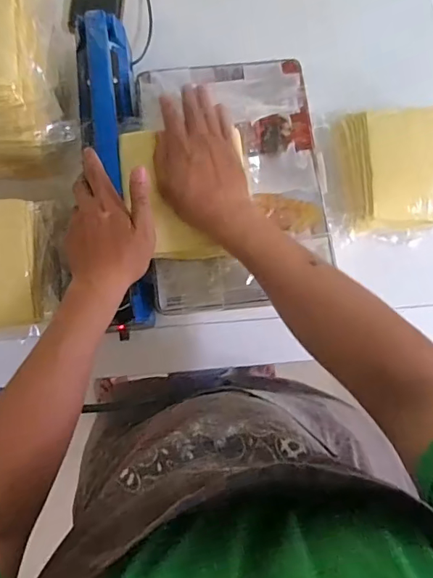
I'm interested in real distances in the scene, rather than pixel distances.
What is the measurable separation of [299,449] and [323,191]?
0.975 feet

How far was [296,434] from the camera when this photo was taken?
47.1 cm

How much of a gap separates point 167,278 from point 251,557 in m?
0.307

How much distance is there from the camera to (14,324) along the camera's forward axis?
488 millimetres

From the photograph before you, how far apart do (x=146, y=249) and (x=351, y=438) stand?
0.323 metres

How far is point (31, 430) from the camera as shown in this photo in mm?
380

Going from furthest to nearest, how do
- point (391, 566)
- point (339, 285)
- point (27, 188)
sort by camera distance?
point (27, 188) > point (339, 285) > point (391, 566)

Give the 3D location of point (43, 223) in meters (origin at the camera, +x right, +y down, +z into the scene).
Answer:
(-0.195, -0.077, 0.486)

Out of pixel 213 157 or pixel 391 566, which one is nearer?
pixel 391 566

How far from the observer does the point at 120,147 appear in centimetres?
48.3

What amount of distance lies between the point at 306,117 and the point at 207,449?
0.391m

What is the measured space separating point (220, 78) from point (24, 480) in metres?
0.477

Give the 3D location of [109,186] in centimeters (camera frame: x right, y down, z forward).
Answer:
(-11.2, -10.9, 44.7)

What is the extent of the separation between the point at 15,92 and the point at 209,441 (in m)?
0.366

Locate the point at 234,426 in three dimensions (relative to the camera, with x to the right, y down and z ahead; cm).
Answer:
(1.4, 11.4, 41.1)

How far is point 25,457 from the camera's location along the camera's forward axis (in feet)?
1.217

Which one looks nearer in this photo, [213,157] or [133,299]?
[213,157]

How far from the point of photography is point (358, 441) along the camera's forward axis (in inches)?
21.91

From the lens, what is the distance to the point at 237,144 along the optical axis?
0.508 meters

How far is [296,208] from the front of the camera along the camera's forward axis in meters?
0.529

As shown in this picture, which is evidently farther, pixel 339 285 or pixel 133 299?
pixel 133 299

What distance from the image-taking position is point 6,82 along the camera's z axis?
0.390m

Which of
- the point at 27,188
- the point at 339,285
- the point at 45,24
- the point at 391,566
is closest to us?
the point at 391,566
